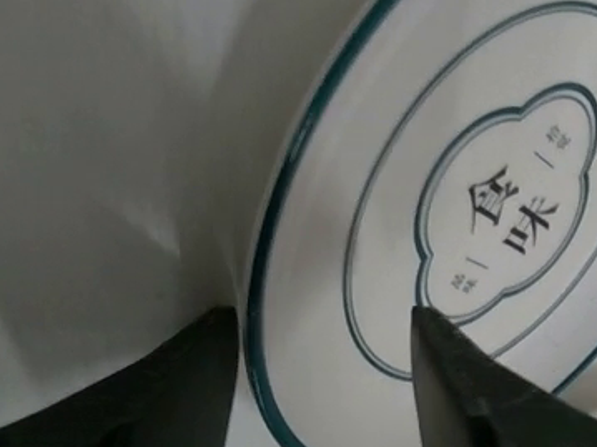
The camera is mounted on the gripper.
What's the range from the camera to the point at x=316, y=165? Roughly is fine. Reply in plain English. Around 5 inches.
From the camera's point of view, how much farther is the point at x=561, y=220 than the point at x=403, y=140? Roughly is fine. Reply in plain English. I'd say 2 inches.
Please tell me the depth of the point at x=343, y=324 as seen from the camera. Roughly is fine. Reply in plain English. The depth is 7 inches.
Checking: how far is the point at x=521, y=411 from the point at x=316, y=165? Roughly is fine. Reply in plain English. It's about 3 inches.
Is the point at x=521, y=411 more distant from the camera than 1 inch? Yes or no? yes
